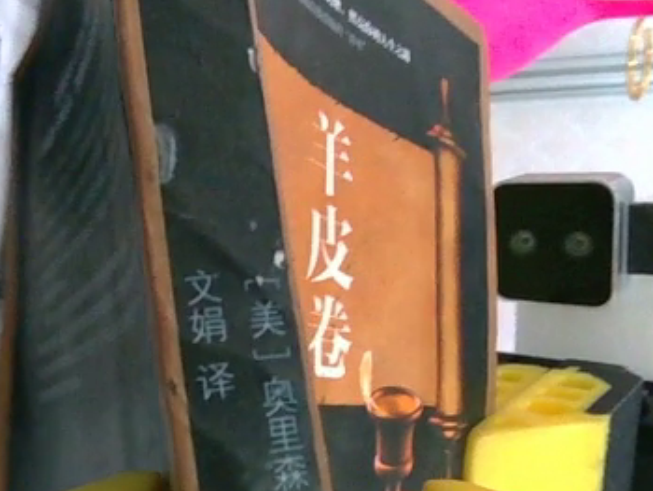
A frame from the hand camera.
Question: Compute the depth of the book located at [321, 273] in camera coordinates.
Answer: 5.2 in

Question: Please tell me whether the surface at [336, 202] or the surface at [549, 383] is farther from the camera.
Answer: the surface at [549, 383]

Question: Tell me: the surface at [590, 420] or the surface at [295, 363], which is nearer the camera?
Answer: the surface at [295, 363]

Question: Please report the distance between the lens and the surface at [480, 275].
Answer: 7.1 in

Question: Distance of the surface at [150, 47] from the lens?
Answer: 2.9 in

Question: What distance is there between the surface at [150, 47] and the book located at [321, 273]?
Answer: 2.7 in

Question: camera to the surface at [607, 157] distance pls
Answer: 32.6 in

